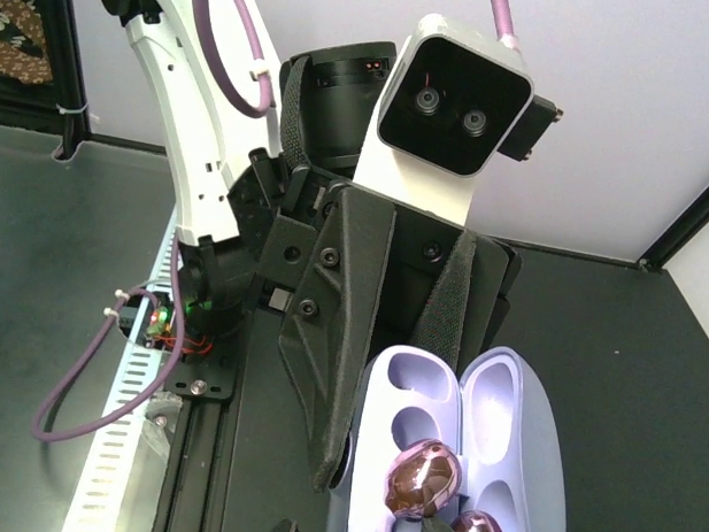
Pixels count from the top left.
the point at <513, 194> to the point at <369, 398> straight line (cm)	78
distance camera to the point at <484, 379> (cm)	13
the point at <54, 340> distance to camera (cm)	51
less depth (the point at <369, 398> vs the point at <103, 213>)	point at <369, 398>
nearer to lens (the point at <513, 194> / the point at <360, 310>)	point at <360, 310>
depth at the point at <395, 336> (cm)	19
3D distance between the point at <484, 379> and the point at <54, 340> (cm)	51
direct distance the point at <360, 310>–the point at <395, 336> (cm)	5
